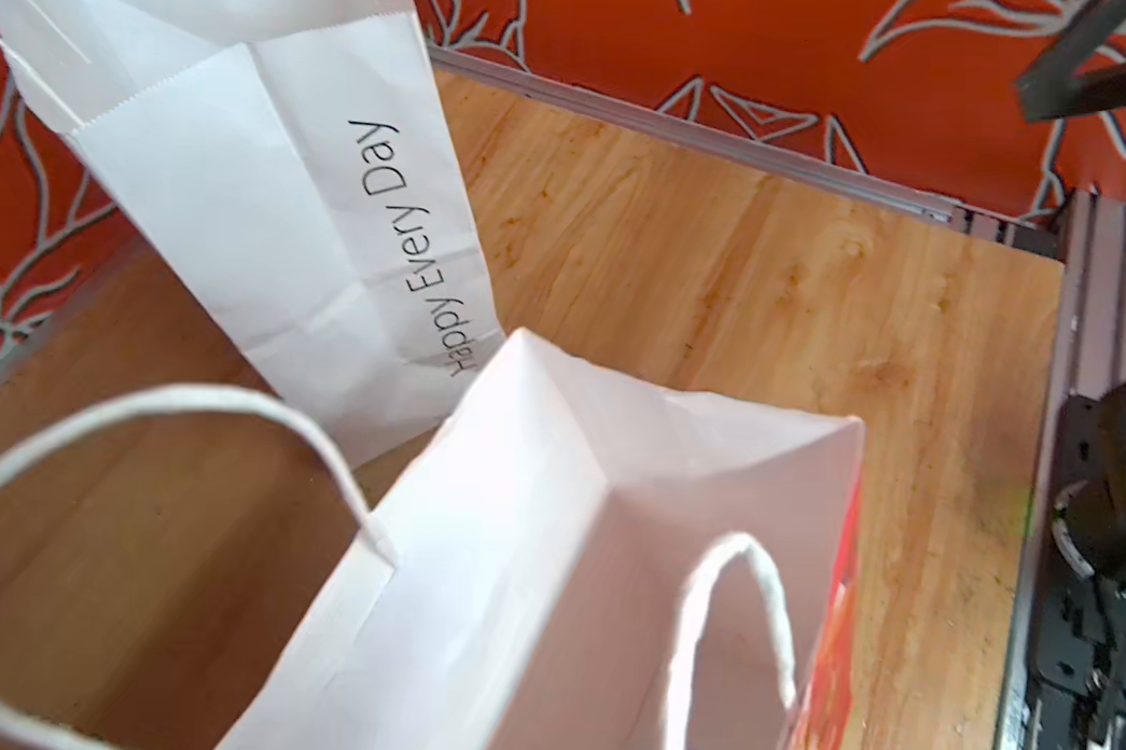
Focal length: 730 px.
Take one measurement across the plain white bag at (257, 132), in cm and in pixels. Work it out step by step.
Physical span ~ 13.8 cm
Endpoints: (120, 205), (424, 45)
Span in the image = sqrt((424 - 120)**2 + (205 - 45)**2) = 344 px
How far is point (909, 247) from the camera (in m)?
0.610
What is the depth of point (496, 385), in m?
0.258
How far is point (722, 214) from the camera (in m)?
0.627
